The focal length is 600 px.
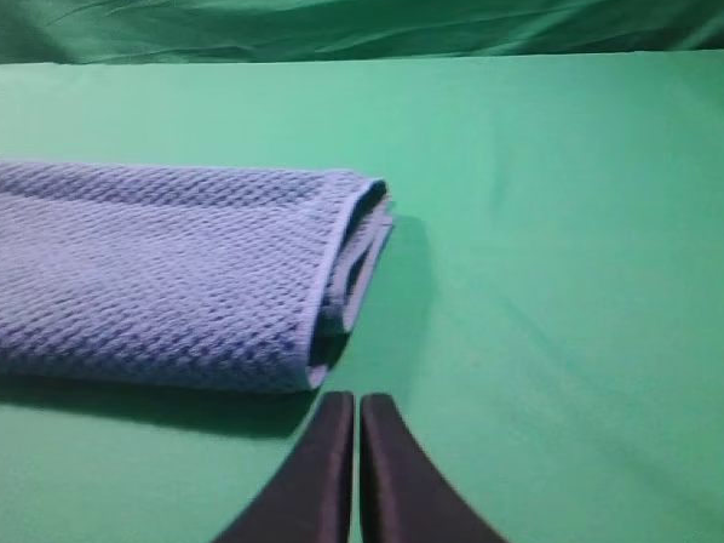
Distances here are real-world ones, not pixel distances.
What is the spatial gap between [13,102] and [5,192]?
30.7cm

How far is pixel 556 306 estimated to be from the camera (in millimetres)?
321

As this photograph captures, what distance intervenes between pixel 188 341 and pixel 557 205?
24.9 centimetres

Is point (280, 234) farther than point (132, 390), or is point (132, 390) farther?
point (280, 234)

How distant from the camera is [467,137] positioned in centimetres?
48.2

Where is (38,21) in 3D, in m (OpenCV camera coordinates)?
(-0.416, -0.322, 0.763)

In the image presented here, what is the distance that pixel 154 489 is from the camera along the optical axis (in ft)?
0.850

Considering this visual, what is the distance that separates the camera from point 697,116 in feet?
1.520

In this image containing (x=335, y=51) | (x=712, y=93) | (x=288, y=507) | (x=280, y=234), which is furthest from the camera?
(x=335, y=51)

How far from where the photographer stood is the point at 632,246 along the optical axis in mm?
352

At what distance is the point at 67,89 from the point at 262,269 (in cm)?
50.5

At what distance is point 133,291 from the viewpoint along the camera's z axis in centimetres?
31.9

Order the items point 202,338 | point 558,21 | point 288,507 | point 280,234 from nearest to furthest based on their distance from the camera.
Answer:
point 288,507
point 202,338
point 280,234
point 558,21

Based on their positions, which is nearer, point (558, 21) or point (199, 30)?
point (558, 21)

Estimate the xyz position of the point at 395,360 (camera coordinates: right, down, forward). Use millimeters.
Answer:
(17, 45, 302)

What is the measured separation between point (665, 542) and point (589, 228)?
0.646 ft

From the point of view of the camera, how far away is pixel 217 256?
0.341 m

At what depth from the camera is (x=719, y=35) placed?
1.859 feet

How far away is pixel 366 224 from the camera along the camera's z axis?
375 millimetres

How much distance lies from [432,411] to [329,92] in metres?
0.403

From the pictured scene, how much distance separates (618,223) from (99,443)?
1.029 feet

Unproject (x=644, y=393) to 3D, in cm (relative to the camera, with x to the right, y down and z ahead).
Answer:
(12.6, 5.4, 27.2)

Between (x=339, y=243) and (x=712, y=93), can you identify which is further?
(x=712, y=93)
